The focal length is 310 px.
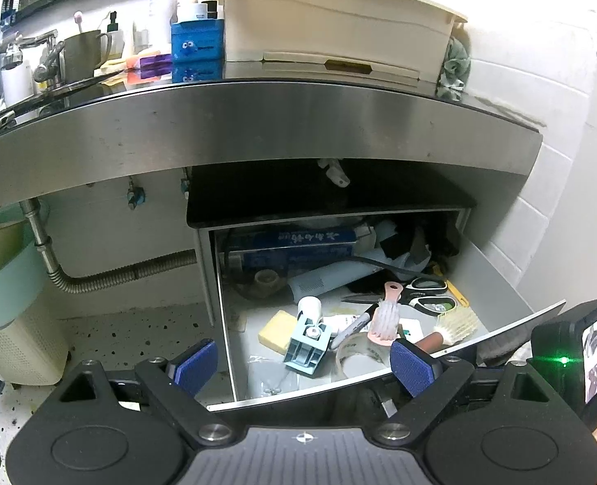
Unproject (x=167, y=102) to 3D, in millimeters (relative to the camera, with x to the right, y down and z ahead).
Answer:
(-102, -112, 207)

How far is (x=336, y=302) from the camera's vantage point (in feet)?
1.50

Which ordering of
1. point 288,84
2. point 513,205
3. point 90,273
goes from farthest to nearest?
point 90,273
point 513,205
point 288,84

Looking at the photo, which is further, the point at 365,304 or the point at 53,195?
the point at 53,195

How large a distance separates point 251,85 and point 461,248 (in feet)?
1.38

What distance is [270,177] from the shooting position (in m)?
0.46

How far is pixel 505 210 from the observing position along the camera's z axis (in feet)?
1.37

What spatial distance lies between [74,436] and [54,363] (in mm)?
963

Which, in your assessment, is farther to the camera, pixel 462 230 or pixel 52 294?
pixel 52 294

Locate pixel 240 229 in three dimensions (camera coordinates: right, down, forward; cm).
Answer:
(-9.2, -2.1, 47.7)

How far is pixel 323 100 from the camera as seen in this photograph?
9.49 inches

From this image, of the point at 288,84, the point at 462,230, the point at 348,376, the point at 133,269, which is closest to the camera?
the point at 288,84

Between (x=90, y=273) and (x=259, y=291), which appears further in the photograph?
(x=90, y=273)

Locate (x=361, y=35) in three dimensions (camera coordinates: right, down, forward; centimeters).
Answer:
(9.5, -32.9, 39.2)

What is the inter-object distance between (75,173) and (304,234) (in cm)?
34.4

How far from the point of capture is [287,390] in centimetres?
33.2

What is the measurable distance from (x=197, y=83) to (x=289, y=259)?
12.71 inches

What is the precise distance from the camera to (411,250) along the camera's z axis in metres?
0.46

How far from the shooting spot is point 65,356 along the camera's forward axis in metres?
0.73

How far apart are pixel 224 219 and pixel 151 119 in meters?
0.17

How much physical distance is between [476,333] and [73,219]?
0.99m

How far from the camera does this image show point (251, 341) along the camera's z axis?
389 mm

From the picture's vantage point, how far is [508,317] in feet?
1.21
